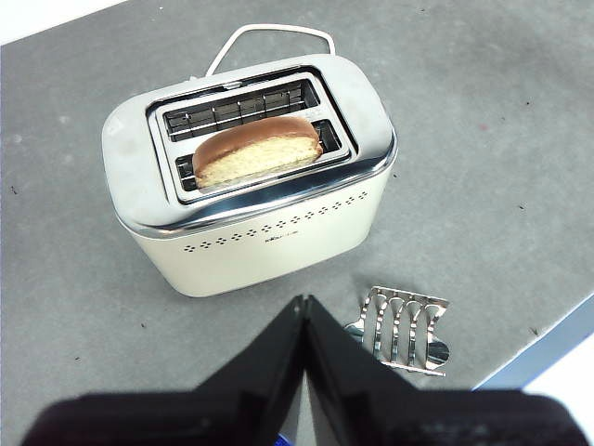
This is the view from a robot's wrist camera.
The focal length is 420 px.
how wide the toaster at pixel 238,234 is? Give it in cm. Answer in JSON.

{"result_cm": 24.8}

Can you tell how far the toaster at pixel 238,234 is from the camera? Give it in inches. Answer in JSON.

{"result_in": 13.9}

